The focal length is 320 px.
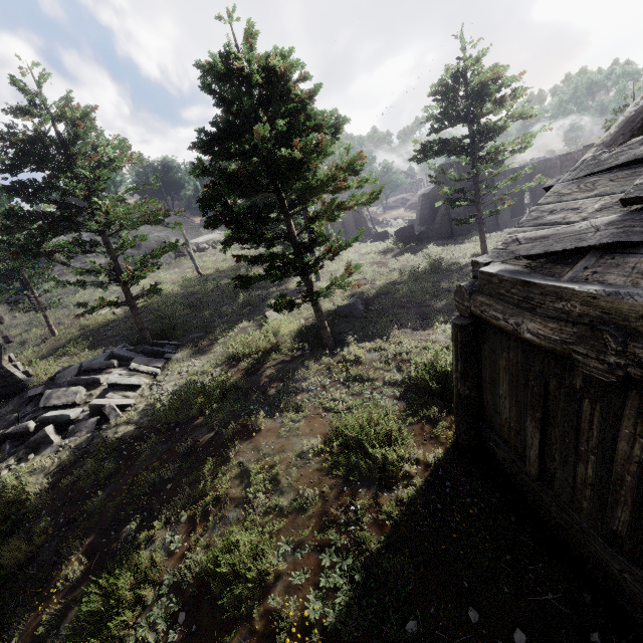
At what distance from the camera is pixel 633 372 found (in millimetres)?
2777

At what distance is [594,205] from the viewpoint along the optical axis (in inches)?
160

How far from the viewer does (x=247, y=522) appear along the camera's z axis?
568 centimetres

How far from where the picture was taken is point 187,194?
2714 inches

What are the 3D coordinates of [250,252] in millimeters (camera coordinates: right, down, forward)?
(-8138, -7907, 36938)

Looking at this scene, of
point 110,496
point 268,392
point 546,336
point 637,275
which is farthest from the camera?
point 268,392

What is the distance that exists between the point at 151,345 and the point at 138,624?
12064mm

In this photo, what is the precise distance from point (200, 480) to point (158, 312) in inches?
607

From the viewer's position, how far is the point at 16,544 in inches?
261

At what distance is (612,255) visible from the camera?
10.9 feet

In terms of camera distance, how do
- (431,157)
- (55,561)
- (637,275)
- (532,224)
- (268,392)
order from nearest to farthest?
(637,275) < (532,224) < (55,561) < (268,392) < (431,157)

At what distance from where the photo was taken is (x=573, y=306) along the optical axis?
3355 millimetres

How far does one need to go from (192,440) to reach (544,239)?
859 centimetres

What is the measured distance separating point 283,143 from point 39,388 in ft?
39.8

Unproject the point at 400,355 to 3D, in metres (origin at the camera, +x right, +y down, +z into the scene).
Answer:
(2.43, 1.04, 9.92)

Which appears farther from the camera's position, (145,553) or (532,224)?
(145,553)

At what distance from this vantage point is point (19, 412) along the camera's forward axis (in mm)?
11945

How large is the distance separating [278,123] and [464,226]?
76.7 feet

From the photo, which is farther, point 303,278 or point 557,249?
point 303,278

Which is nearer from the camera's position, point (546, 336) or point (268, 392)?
point (546, 336)

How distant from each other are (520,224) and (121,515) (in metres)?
9.39

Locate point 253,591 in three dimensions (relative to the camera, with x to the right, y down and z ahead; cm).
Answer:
(-100, 397, 473)

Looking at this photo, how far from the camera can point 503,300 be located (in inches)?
175
